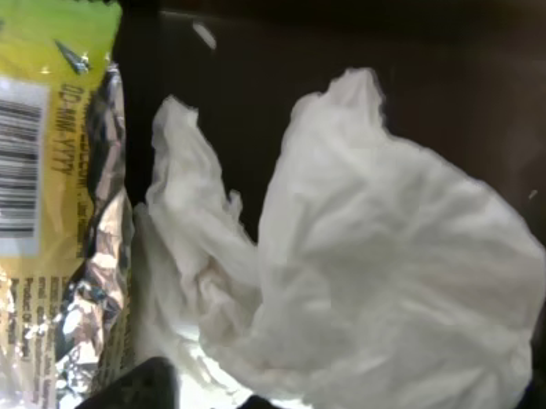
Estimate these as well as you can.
1. I need the actual distance from point (x=101, y=24) to point (x=201, y=255), not the on-screen one.
4.9cm
2. In the actual world, point (x=372, y=32) is how far from point (x=8, y=365)?
11.2cm
3. Now find how far point (x=335, y=375) is from point (x=317, y=295).
1.4cm
4. Camera-wise, point (x=233, y=170) or point (x=335, y=375), which is closer?
point (x=335, y=375)
